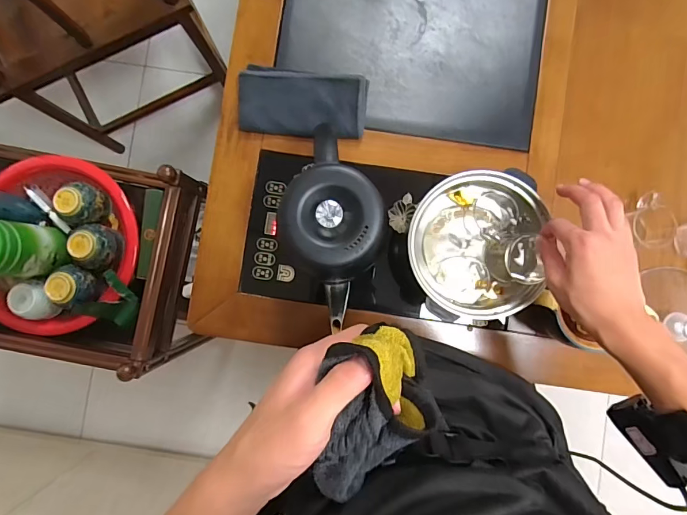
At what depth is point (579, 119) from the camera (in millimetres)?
560

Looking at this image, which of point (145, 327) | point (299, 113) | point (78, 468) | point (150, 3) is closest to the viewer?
point (299, 113)

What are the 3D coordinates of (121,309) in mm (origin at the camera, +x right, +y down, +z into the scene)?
(-373, 88, 691)

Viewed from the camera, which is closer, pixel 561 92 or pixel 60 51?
pixel 561 92

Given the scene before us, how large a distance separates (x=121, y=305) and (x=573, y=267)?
0.67 m

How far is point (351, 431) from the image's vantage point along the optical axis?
0.787ft

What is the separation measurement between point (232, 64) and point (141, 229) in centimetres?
31.6

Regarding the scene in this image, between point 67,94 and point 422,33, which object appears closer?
point 422,33

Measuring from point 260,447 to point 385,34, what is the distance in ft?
1.85

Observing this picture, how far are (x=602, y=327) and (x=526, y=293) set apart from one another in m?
0.11

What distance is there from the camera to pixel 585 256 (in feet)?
1.19

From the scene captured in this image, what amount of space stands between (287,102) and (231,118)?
0.283ft

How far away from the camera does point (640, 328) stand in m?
0.34

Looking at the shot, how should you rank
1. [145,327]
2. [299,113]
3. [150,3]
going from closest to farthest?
[299,113] < [145,327] < [150,3]

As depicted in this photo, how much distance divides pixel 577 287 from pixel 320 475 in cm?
27.6

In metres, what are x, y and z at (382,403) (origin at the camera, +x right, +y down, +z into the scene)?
(0.022, 0.083, 0.233)

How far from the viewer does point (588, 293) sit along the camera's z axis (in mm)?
363

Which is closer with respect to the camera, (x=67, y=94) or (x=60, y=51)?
(x=60, y=51)

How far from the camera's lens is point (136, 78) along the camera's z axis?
1.27 meters

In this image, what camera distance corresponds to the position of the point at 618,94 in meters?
0.56

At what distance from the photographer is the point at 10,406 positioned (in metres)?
1.20

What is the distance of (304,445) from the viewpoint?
219mm

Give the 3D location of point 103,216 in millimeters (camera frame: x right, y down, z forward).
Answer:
(-399, -68, 679)
